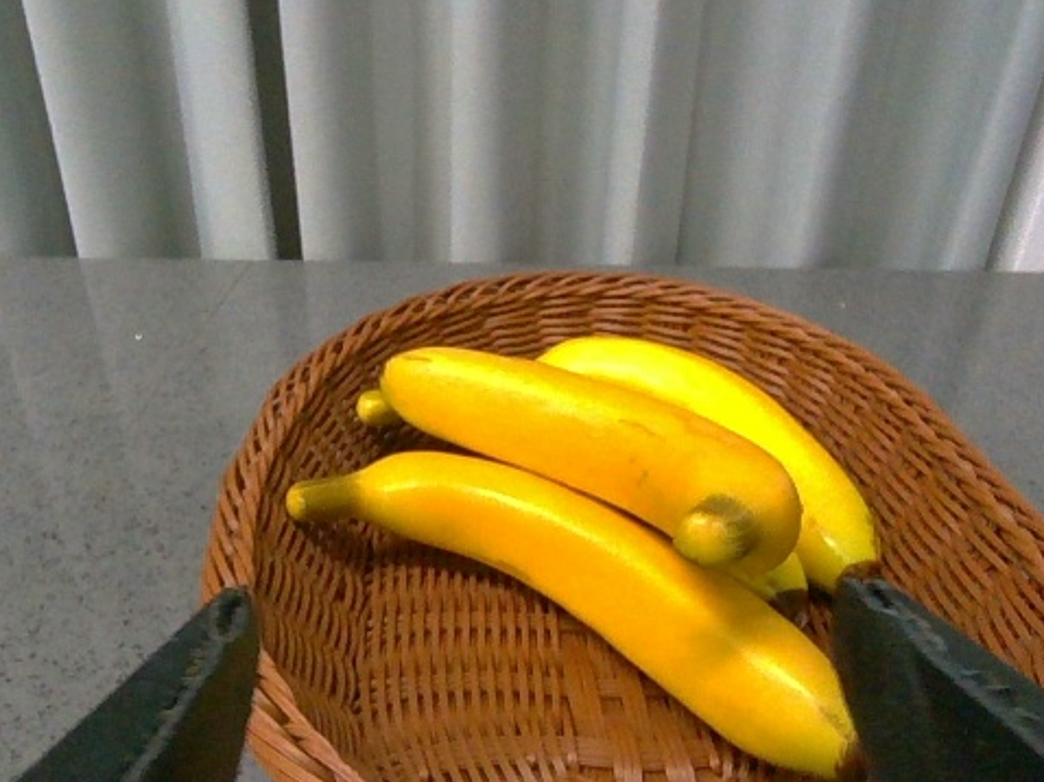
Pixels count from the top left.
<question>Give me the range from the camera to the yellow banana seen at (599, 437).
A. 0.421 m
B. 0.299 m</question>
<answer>B</answer>
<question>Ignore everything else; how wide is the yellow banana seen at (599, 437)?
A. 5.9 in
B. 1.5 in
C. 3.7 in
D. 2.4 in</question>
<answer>B</answer>
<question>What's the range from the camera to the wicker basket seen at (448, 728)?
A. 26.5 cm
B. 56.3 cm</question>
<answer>A</answer>
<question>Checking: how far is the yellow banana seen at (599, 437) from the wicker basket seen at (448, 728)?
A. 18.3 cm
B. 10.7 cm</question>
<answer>B</answer>
